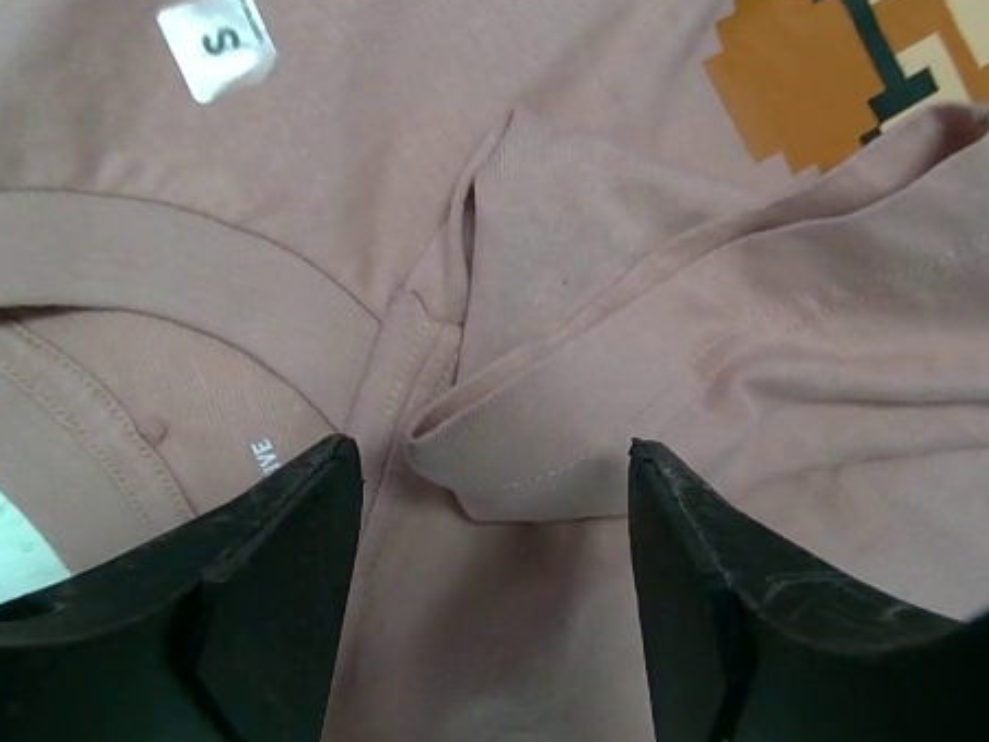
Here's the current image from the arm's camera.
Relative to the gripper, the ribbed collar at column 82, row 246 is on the left.
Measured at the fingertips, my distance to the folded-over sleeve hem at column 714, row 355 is 3 in.
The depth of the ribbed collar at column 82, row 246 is 7 in.
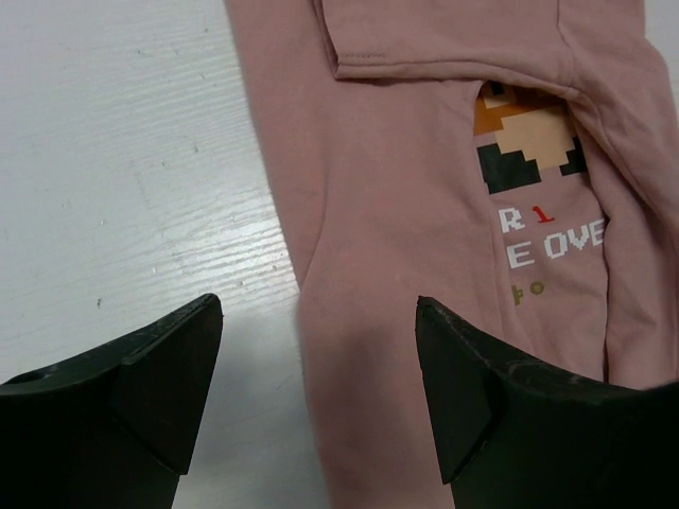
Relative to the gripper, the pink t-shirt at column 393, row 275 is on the right.
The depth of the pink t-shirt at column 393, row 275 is 8 in.
